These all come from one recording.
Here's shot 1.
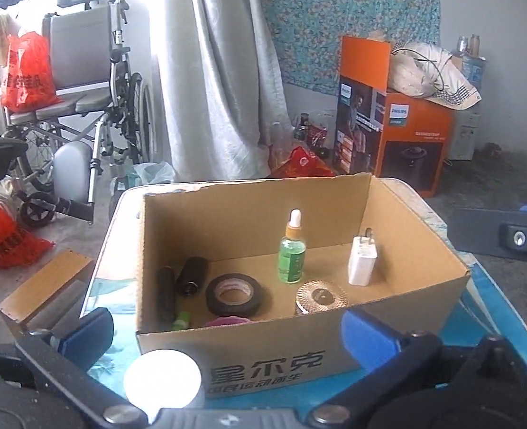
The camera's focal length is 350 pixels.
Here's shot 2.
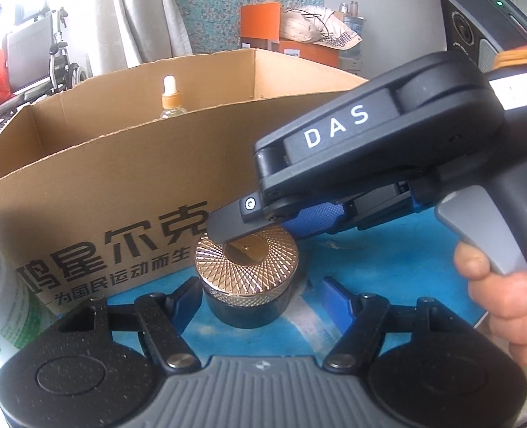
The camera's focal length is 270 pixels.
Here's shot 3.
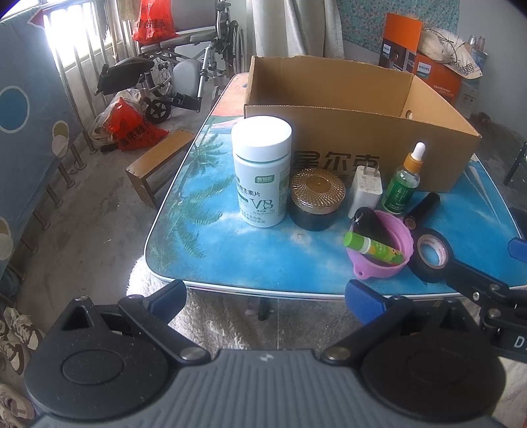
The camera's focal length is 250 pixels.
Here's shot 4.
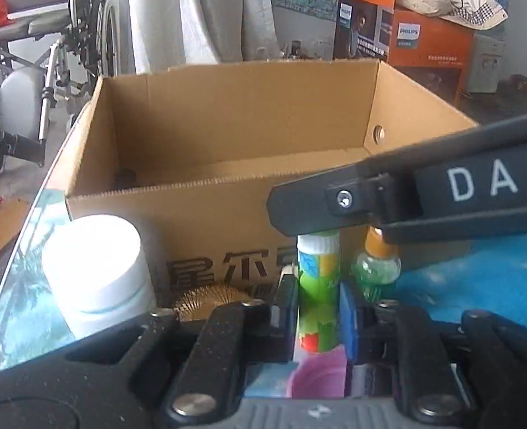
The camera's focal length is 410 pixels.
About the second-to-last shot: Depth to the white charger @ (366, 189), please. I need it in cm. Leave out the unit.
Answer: 24.9
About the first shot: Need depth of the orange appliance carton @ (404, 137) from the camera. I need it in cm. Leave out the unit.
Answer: 150.6
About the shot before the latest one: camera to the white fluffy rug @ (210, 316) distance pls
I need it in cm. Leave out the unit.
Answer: 25.6
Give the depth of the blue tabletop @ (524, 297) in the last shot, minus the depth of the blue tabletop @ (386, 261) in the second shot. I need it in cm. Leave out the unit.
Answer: 10.2
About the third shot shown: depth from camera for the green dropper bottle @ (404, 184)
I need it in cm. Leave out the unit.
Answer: 25.2
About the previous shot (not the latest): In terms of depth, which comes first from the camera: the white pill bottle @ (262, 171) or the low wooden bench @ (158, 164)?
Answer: white pill bottle
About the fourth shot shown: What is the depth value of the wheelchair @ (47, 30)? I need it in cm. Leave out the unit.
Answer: 111.8
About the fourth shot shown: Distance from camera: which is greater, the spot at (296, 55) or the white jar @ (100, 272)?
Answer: spot at (296, 55)
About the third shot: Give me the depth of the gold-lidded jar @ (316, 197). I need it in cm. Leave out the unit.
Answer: 24.6
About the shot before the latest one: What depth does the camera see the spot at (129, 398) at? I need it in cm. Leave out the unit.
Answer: 3.9
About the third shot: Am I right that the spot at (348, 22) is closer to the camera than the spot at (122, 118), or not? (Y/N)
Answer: N.
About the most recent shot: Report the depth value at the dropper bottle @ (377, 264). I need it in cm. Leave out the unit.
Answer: 25.9
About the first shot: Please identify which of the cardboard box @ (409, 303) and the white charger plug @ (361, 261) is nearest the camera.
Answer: cardboard box
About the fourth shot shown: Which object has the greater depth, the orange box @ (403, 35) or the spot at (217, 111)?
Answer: orange box @ (403, 35)
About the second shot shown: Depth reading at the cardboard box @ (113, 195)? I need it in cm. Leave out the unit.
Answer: 12.5
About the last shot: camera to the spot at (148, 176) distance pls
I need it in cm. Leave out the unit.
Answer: 43.3
